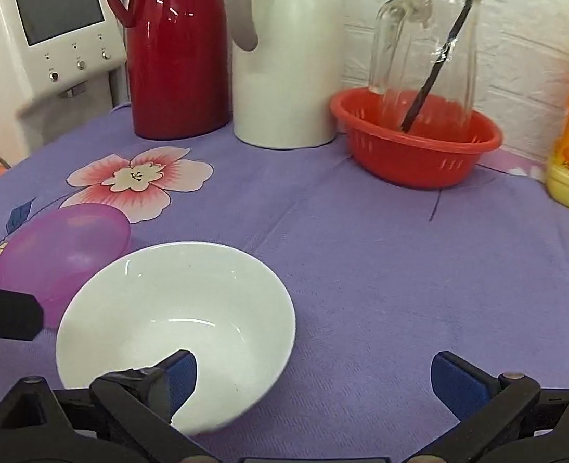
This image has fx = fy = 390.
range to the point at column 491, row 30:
38.6 centimetres
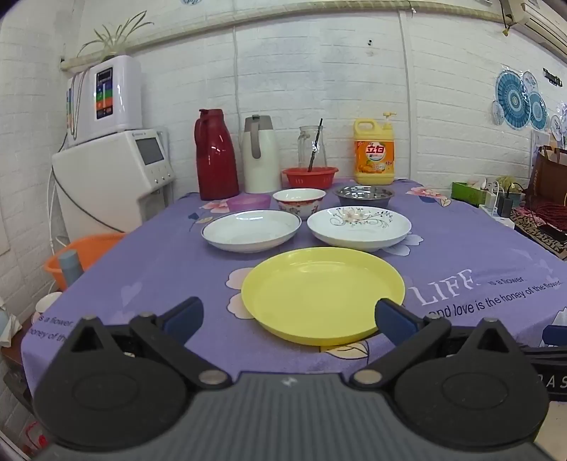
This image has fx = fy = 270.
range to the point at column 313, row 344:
21.5 centimetres
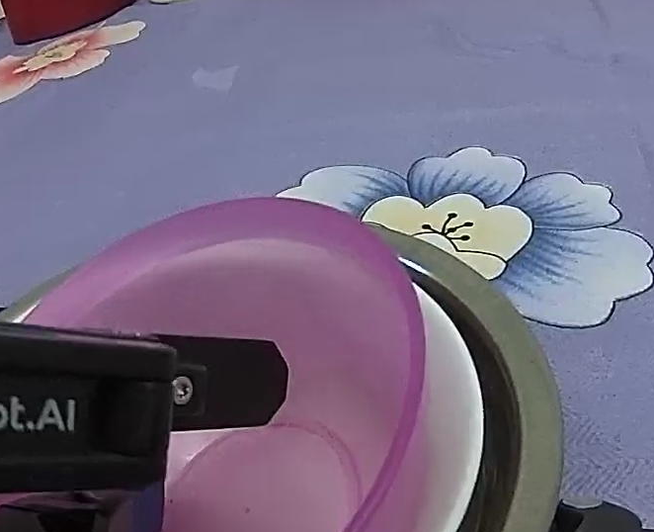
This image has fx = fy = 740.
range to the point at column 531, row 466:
10.6 centimetres
